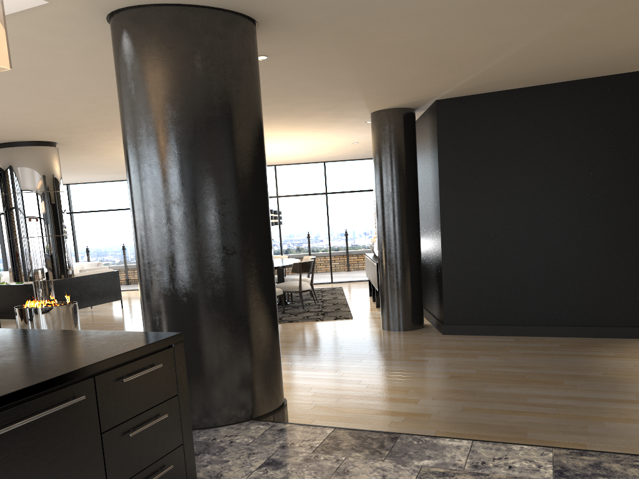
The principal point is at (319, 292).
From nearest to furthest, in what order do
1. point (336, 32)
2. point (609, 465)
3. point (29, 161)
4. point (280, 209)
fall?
1. point (609, 465)
2. point (336, 32)
3. point (29, 161)
4. point (280, 209)

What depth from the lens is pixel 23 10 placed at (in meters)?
3.08

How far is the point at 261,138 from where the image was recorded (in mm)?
3547

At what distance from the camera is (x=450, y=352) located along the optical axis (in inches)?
227

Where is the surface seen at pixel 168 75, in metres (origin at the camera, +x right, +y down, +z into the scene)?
(-0.87, -1.25, 3.17)

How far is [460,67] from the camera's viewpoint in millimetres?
4918

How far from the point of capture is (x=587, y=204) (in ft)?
19.2

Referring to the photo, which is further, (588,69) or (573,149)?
(573,149)

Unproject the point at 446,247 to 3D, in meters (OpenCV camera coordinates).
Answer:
(1.49, -0.53, 6.47)

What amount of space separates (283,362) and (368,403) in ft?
5.40

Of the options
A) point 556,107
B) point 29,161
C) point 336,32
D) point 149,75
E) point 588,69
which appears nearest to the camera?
point 149,75

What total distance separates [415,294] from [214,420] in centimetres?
404

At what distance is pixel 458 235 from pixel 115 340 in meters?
5.00

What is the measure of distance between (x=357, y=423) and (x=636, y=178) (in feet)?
13.2

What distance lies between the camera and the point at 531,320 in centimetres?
623

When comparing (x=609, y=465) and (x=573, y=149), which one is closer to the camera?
(x=609, y=465)

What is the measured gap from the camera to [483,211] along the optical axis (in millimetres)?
6258

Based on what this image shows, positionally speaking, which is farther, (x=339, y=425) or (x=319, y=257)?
(x=319, y=257)

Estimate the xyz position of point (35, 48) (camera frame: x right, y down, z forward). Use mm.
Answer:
(-1911, -1641, 3704)

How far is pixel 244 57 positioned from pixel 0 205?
18.4ft

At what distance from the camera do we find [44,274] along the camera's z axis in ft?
24.4

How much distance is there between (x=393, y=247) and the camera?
6.85m

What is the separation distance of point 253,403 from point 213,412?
26 centimetres
